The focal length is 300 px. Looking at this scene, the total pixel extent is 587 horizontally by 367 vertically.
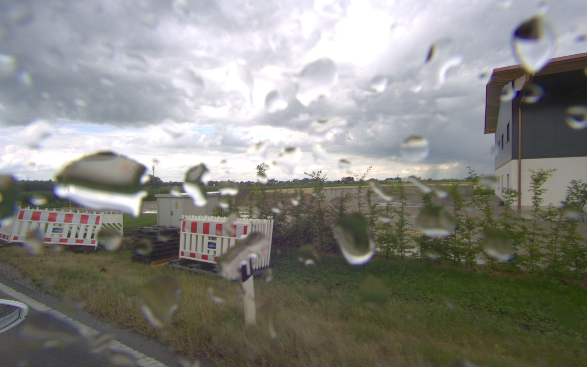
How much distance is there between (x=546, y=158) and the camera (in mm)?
17824

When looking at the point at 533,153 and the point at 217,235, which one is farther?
the point at 533,153

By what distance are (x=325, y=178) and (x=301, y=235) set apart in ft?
5.26

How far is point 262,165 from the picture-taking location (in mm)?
8600

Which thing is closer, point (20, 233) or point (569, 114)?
point (20, 233)

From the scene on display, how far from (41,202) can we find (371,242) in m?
42.4

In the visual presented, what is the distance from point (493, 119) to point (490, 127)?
10.9 feet

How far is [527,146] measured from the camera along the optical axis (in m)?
18.3

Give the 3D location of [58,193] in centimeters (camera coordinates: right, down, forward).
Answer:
(-2900, 48, 3705)

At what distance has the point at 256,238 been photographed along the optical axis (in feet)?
20.8

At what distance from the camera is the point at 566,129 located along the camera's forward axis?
17.3 m

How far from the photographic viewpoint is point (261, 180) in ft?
28.2

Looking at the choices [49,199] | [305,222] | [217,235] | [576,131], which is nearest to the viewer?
[217,235]

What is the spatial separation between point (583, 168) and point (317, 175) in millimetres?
18399

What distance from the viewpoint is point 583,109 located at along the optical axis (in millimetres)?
16921

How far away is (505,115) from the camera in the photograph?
23.4m

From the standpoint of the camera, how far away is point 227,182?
9255 millimetres

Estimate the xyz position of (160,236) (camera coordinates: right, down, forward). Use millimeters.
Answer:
(-3363, 1155, 7561)

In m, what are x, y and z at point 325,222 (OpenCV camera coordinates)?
(0.79, 0.80, 7.54)

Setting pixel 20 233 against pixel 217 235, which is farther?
pixel 20 233

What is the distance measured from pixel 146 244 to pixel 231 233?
2.51 m

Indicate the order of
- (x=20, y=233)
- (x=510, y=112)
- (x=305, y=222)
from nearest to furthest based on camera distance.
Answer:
(x=305, y=222) < (x=20, y=233) < (x=510, y=112)

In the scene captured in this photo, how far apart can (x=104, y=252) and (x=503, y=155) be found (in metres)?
29.8
